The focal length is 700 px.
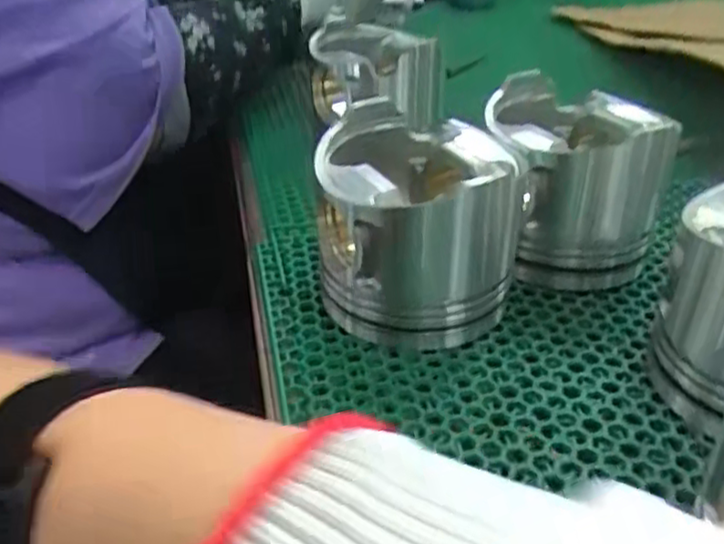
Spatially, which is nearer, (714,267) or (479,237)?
(714,267)

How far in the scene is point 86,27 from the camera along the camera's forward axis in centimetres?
50.3

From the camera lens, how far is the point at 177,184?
68.9cm

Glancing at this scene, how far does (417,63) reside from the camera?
21.40 inches

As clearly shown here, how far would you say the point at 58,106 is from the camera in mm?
609

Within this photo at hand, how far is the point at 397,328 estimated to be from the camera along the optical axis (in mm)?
380

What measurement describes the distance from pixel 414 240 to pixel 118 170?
0.982ft

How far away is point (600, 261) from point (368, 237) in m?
0.156

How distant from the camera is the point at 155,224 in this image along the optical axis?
0.751 m

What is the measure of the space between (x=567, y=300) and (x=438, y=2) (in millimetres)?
803

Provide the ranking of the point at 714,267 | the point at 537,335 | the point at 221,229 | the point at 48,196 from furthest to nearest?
the point at 221,229 → the point at 48,196 → the point at 537,335 → the point at 714,267

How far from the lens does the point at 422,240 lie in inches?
13.79

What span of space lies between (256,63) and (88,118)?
157mm

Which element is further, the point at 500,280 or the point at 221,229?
the point at 221,229

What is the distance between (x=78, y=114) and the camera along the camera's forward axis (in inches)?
24.27

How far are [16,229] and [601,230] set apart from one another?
19.82 inches

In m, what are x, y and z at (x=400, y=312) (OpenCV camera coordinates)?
(0.021, 0.022, 0.374)

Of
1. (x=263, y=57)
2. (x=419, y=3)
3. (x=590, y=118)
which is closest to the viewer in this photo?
(x=590, y=118)

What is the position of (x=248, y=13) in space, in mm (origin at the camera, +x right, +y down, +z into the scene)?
(-103, -234, 637)

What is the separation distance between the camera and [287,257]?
0.468 meters

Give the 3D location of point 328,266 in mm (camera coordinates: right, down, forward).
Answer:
(-18, -3, 389)

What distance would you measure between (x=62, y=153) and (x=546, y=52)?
2.440ft
